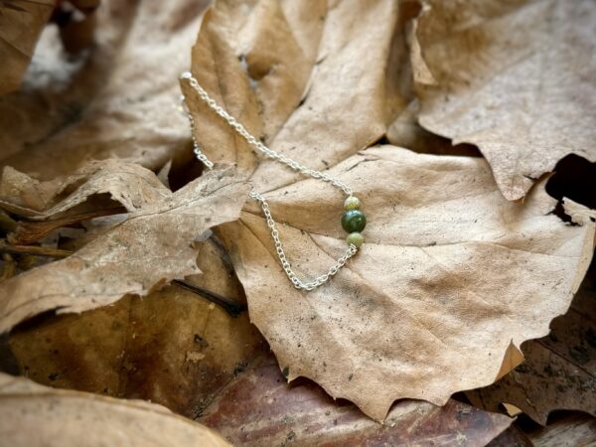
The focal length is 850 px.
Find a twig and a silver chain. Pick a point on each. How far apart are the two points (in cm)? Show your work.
Twig: at (214, 298), depth ≈ 22.4 cm
Silver chain: at (260, 197), depth ≈ 23.5 cm
Offset across the image ≈ 3.0 cm
Depth offset = 23.5 − 22.4 = 1.1 cm
Distance = √(offset across the image² + depth offset²) = √(3.0² + 1.1²) = 3.2 cm
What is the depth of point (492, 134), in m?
0.248
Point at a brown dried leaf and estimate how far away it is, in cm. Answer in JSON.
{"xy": [147, 344], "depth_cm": 21.7}
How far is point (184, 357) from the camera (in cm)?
21.8
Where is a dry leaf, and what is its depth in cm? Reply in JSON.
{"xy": [408, 277], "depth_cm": 22.2}
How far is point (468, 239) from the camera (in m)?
0.224
